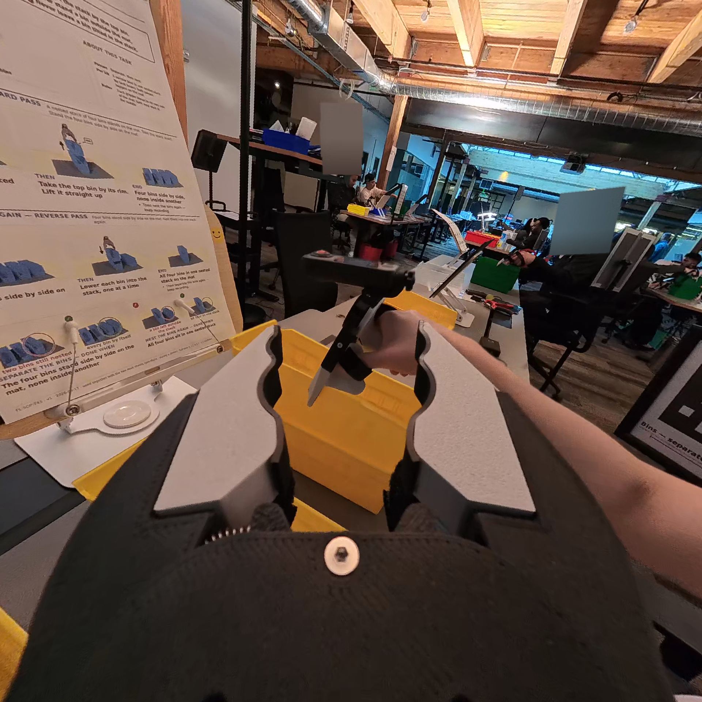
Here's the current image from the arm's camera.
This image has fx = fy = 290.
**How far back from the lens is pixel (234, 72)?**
About 445.8 cm.

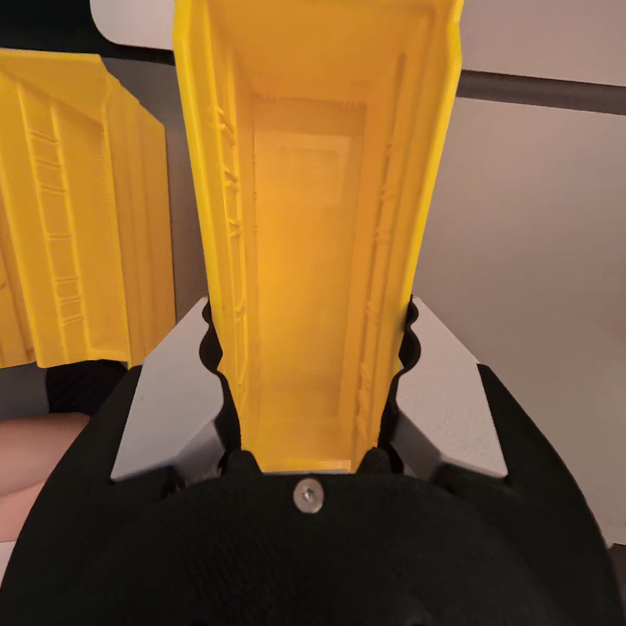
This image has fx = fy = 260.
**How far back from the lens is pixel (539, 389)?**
About 35.1 cm.

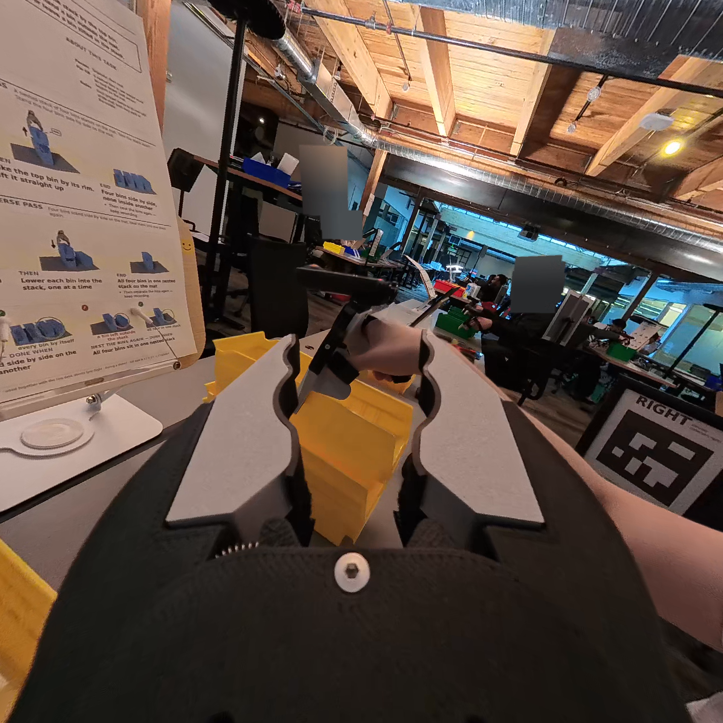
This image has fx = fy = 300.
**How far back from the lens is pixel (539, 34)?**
About 304.1 cm.

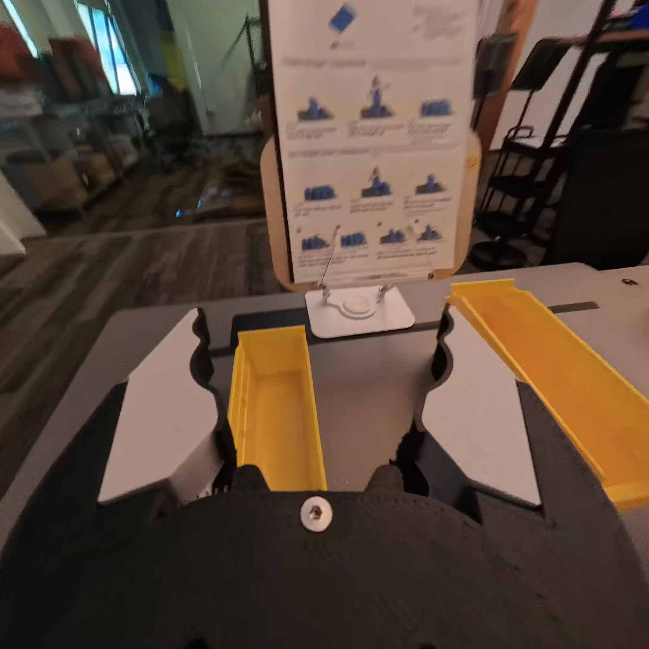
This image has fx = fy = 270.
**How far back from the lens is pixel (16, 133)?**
About 240.7 cm.

